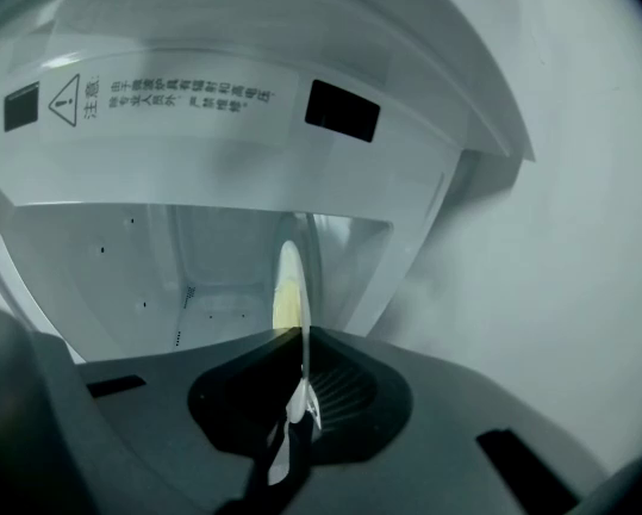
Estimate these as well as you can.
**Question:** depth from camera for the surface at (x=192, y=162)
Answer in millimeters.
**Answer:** 35 mm

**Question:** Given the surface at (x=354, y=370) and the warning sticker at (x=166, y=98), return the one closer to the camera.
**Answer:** the warning sticker at (x=166, y=98)

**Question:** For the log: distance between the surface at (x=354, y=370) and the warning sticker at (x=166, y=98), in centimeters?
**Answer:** 11.0 cm

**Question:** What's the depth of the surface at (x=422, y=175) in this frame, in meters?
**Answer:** 0.065 m

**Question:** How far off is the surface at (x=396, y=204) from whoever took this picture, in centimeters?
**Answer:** 6.9 cm

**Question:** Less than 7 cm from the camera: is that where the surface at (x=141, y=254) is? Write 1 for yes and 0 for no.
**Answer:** 0

